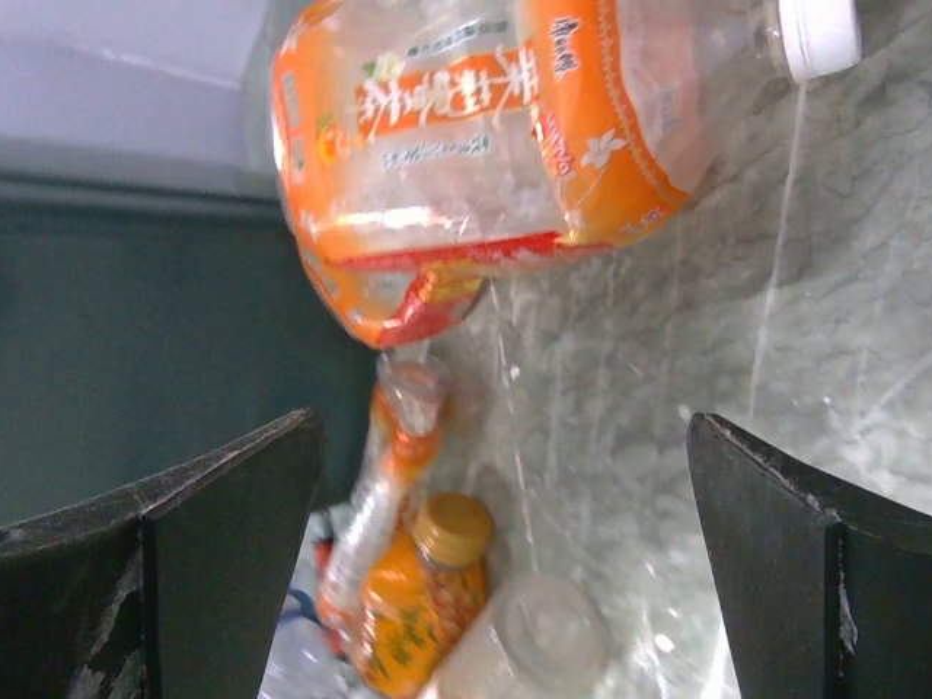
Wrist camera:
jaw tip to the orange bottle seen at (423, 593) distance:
225mm.
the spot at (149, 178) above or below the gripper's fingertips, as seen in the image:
Above.
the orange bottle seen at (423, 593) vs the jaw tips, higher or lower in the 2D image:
Lower.
